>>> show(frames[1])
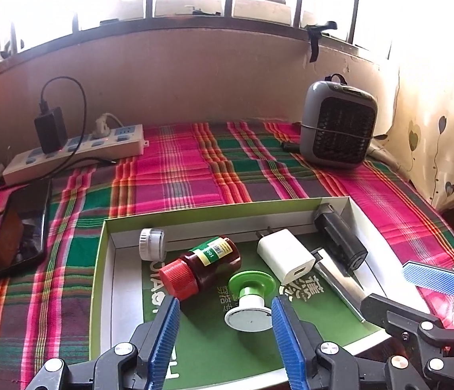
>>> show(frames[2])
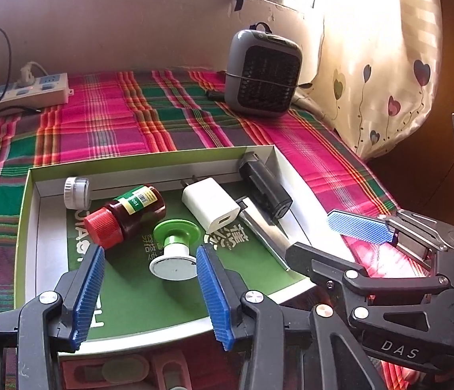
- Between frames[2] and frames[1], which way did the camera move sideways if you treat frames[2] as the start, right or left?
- Left
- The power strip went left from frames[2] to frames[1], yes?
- No
